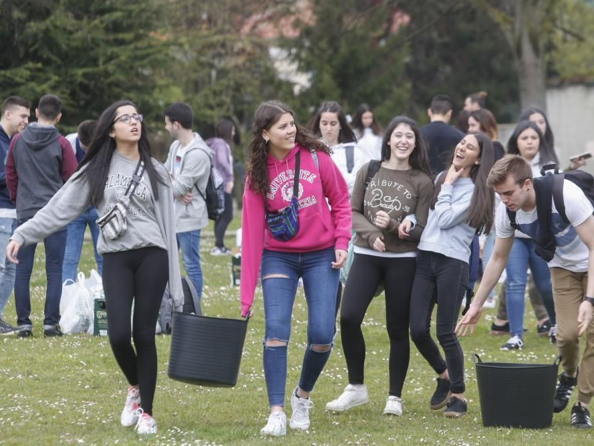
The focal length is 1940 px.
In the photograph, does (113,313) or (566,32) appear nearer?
(113,313)

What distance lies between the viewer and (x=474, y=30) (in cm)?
7396

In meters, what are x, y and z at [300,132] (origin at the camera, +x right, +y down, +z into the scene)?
(0.02, -0.58, 12.36)

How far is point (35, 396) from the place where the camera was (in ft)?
45.5

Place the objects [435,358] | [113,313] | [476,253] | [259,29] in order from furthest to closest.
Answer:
[259,29]
[476,253]
[435,358]
[113,313]

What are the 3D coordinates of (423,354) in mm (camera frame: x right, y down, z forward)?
(893, 921, 13612)

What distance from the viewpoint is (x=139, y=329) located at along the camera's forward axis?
38.5 ft

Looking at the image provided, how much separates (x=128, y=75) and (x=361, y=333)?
85.3ft

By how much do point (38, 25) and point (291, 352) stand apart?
19.1 m

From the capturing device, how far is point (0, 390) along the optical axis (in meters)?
14.2

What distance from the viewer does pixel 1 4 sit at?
3084cm

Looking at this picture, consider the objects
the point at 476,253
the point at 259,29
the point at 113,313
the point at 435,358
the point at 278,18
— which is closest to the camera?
the point at 113,313

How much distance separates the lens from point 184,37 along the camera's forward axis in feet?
162

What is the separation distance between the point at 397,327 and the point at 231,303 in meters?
9.34

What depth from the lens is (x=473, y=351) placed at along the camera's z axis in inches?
737

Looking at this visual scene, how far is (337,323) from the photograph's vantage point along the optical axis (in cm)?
2090

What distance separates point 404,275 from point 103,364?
3.70 m

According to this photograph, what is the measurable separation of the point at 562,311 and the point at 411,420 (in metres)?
1.26

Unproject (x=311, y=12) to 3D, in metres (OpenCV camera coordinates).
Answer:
(0.42, -6.31, 58.00)

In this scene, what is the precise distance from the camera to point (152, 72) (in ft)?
137

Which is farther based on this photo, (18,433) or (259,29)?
(259,29)

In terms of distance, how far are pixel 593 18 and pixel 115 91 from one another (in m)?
37.4

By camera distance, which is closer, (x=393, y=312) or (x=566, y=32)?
(x=393, y=312)
